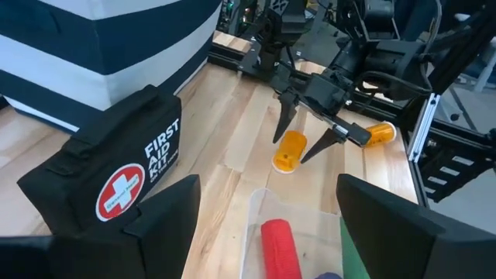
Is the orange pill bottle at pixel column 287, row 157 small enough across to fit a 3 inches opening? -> Yes
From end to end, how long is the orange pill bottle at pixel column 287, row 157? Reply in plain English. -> The true length of the orange pill bottle at pixel column 287, row 157, not its pixel size, is 3.1 inches.
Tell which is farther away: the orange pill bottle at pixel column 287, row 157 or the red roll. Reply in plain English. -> Between the red roll and the orange pill bottle at pixel column 287, row 157, the one that lies farther from the camera is the orange pill bottle.
